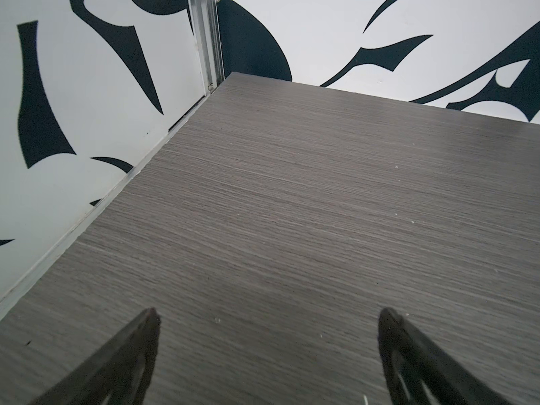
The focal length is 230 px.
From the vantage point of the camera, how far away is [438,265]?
0.194 m

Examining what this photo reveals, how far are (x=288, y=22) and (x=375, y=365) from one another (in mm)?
434

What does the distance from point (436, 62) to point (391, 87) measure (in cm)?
6.6

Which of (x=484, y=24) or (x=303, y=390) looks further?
(x=484, y=24)

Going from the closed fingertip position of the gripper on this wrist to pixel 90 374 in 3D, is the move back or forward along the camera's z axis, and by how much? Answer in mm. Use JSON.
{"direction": "back", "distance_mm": 34}

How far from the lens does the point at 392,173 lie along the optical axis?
0.861 ft

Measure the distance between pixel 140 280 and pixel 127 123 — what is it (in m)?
0.212

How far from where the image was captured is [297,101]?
367mm

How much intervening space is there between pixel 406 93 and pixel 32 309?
52.4cm

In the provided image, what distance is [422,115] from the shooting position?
35.0 centimetres

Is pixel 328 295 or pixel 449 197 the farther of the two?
pixel 449 197

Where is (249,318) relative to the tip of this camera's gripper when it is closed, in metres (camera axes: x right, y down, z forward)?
(-0.012, 0.029, 0.067)

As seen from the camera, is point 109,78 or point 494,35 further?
point 494,35

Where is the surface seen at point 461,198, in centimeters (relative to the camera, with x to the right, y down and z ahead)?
(20.0, -0.5, 24.1)

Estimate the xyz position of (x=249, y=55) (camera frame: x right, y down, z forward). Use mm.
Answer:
(-39, -258, 413)

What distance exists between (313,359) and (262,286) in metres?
0.055

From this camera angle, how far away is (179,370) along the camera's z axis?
14.4 cm

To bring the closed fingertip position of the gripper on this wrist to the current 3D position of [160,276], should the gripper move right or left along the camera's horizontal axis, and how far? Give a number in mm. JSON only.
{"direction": "left", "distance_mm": 85}

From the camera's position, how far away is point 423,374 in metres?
0.071

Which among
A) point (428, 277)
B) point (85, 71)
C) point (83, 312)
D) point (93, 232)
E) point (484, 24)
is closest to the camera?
point (83, 312)

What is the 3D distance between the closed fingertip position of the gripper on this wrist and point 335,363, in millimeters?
85

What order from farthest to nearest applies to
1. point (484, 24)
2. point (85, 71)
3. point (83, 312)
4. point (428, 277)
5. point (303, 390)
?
point (484, 24) > point (85, 71) > point (428, 277) > point (83, 312) > point (303, 390)

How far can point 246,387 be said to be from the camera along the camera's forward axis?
140 mm

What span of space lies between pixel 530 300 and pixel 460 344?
2.98 inches

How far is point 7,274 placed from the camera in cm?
21.0

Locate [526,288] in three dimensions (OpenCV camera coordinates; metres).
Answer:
(0.201, 0.063, 0.184)

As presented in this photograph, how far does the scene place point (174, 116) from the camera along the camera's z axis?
37.1 cm
